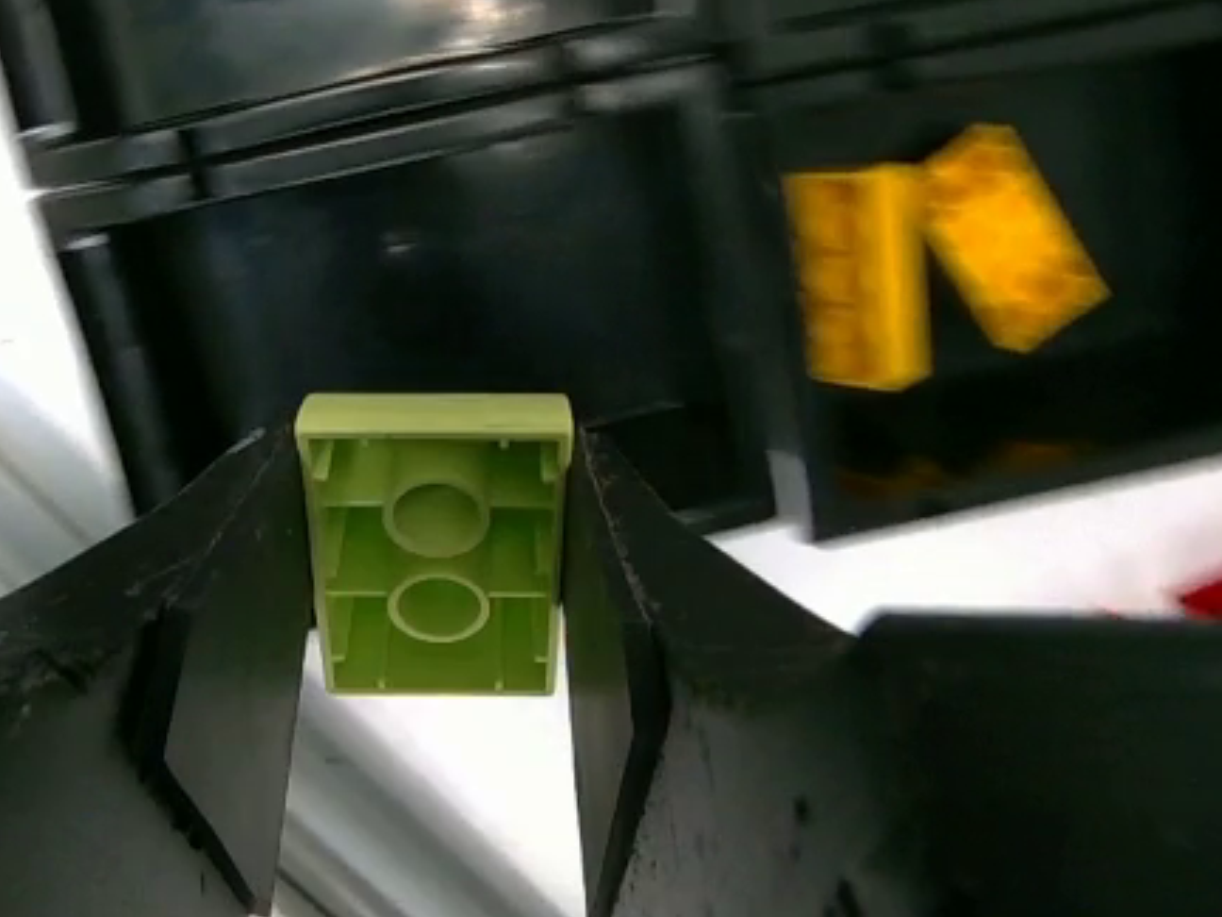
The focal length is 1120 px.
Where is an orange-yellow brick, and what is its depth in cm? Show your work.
Location: (1002, 236)
Endpoints: (948, 145), (1058, 330)
Size in the image = √((1058 - 948)² + (330 - 145)²) = 215 px
Physical size ≈ 6.8 cm
Distance = focal length · physical size / size in the image = 1120 · 6.8 / 215 = 35.4 cm
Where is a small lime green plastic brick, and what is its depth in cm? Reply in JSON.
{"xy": [437, 491], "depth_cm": 13.6}
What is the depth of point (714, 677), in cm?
6.5
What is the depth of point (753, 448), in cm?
28.1
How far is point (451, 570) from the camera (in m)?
0.135
